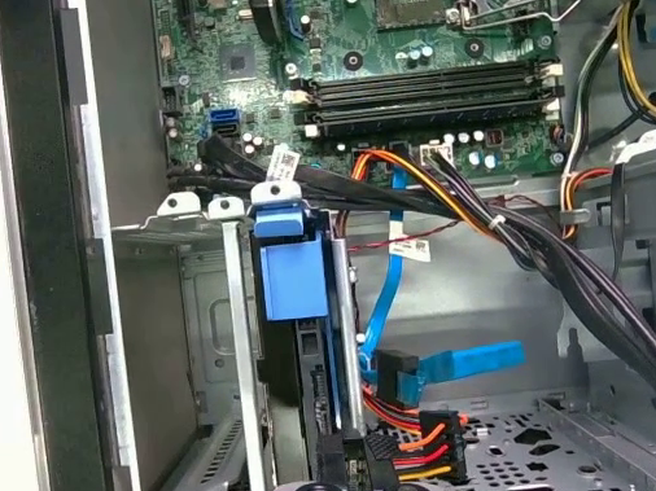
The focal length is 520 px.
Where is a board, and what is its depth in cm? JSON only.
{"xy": [215, 68], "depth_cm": 31.7}
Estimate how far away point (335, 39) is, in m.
0.316
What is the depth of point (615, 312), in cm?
22.5
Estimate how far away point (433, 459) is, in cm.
18.1
